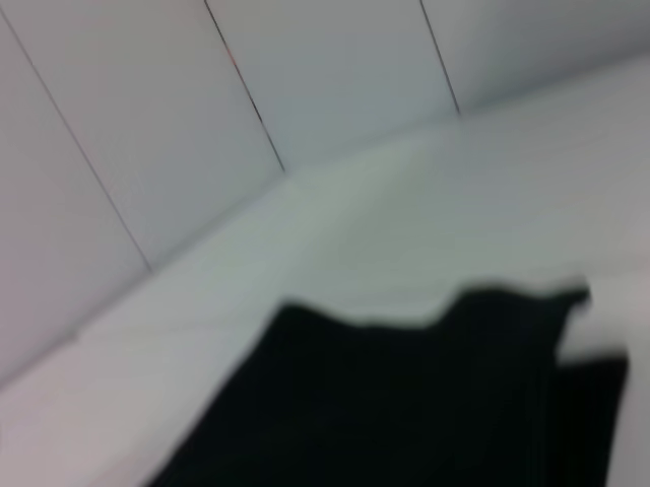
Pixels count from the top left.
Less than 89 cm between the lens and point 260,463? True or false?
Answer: true
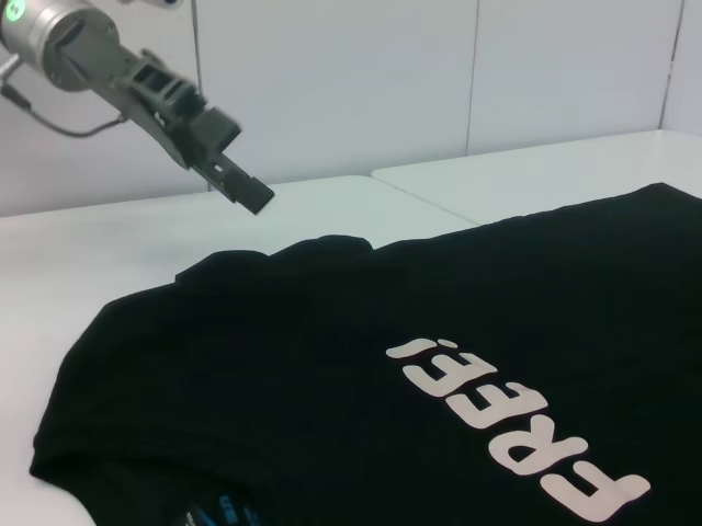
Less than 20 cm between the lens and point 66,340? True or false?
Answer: false
